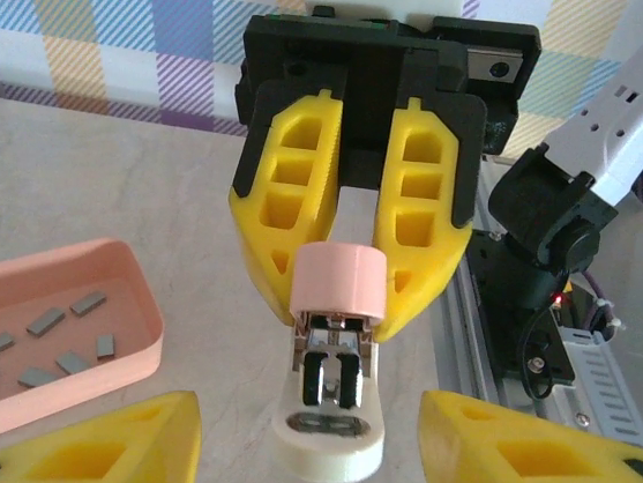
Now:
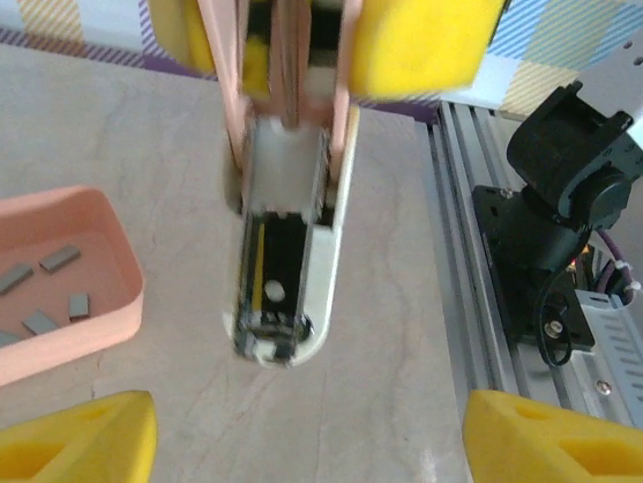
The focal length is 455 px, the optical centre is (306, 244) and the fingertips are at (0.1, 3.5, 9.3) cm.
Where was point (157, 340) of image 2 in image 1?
[174, 377]
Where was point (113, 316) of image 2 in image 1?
[136, 355]
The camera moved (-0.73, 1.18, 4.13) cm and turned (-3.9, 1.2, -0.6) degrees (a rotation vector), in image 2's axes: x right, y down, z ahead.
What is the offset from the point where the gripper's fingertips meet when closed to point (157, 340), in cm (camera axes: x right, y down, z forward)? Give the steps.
Match in image 1: (174, 377)
Lens distortion: small
Corrected for the turn = (174, 377) rotated by (3.9, -1.2, 0.6) degrees = (165, 343)
Shift in x = 165 - 157 = 8 px, too small to triangulate
Depth: about 31.4 cm
Right of the camera = (x - centre x) * depth / focal length = (157 - 306) * 31.4 / 455 = -10.3 cm
Down from the camera = (y - centre y) * depth / focal length = (340 - 244) * 31.4 / 455 = 6.6 cm
From the fingertips = (right, down, depth) - fingertips = (-10.3, 6.6, 31.4) - (0.1, 3.5, 9.3) = (-10.4, 3.1, 22.1) cm
Between the fingers? no
